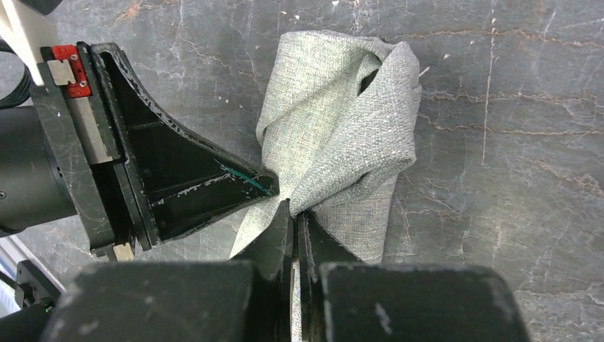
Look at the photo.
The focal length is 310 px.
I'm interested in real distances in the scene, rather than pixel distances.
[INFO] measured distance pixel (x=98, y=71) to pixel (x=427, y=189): 17 cm
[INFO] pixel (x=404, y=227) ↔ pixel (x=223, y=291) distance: 16 cm
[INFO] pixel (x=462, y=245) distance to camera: 16 cm
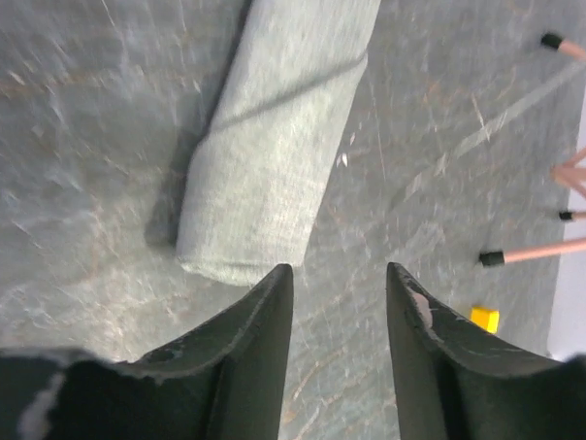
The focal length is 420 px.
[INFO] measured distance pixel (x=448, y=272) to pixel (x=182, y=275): 31 cm
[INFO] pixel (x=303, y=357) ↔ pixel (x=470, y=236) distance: 26 cm
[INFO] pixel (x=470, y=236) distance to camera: 47 cm
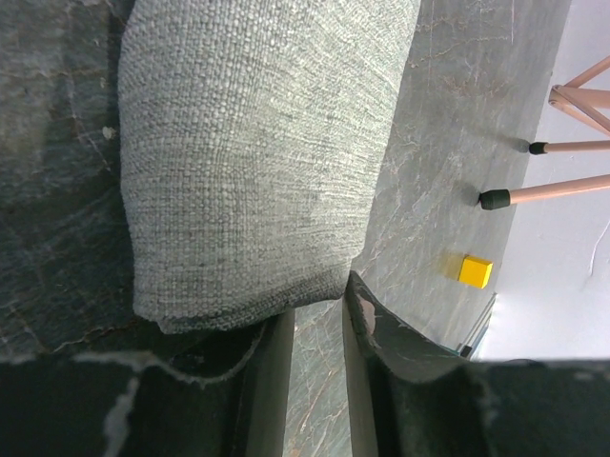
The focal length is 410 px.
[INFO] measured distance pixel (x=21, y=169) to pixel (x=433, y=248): 28 cm
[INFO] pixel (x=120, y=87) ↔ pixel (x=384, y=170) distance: 14 cm
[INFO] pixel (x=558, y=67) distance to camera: 64 cm
